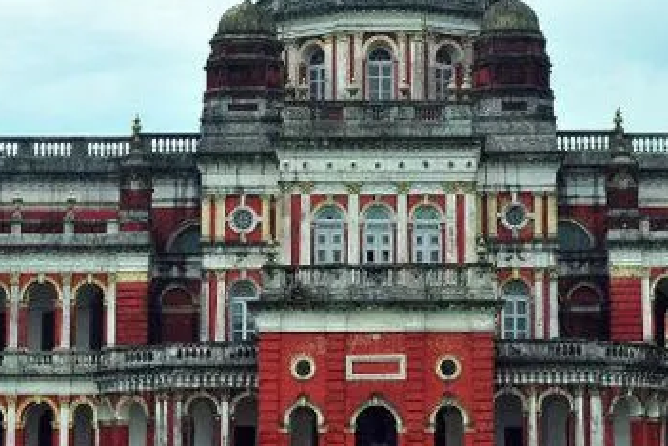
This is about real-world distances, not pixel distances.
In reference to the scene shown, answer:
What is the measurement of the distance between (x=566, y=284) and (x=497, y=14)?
36.0ft

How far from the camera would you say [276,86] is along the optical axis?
2870 inches

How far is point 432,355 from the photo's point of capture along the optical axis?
6162 centimetres

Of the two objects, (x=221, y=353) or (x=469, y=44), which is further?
(x=469, y=44)

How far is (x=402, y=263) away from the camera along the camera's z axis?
62.0 meters

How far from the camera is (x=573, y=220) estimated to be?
7235cm

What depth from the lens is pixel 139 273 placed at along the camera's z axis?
7097cm

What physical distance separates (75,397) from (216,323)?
6005 mm

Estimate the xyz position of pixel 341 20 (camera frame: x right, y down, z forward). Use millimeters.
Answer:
(315, -8414, 76568)

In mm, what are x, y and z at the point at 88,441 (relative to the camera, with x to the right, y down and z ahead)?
(-9371, 8311, 71096)

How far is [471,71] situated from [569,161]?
5.52 metres

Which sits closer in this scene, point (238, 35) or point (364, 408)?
point (364, 408)

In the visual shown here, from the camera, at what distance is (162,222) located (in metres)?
73.0

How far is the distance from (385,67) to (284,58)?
4.26 metres

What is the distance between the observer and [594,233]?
237ft

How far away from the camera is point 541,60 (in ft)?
234

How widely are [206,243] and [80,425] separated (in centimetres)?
864

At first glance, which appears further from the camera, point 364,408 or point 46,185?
point 46,185

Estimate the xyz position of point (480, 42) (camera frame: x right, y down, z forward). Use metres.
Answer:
(5.77, -7.08, 72.54)

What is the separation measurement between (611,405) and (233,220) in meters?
15.8

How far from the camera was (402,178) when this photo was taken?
2695 inches
